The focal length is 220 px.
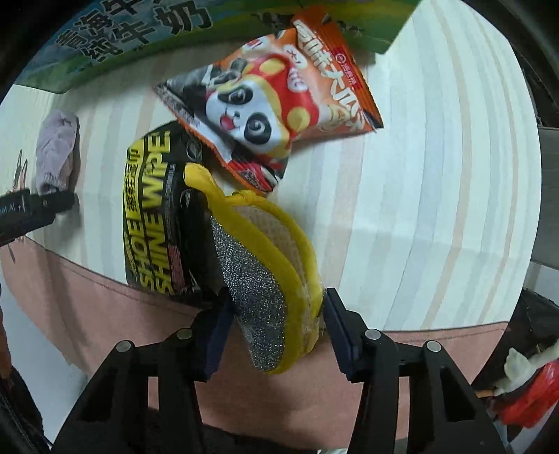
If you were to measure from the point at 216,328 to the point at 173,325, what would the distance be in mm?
94

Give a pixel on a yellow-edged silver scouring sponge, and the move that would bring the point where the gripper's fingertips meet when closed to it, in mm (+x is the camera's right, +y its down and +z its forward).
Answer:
(265, 279), offset (-8, -18, -35)

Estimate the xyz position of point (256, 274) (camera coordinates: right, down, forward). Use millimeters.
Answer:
(-10, 17, 94)

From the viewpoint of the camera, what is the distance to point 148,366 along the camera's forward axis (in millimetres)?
58

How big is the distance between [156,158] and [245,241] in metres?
0.073

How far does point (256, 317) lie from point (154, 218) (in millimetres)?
77

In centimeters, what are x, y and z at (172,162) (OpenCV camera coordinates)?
(-5.9, -4.1, 10.3)

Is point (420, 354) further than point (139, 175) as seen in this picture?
No

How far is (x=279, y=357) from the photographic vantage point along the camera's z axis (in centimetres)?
10.4

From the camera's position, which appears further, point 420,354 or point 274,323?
point 274,323

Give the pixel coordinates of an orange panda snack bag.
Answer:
(275, 104)

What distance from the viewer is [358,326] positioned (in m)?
0.082

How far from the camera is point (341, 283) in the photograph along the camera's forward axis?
0.136 meters

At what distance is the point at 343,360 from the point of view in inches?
2.87

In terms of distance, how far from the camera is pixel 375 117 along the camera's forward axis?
11.2cm

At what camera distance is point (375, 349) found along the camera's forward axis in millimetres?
67

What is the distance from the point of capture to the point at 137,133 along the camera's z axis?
0.122 metres

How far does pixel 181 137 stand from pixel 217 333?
10.4 centimetres
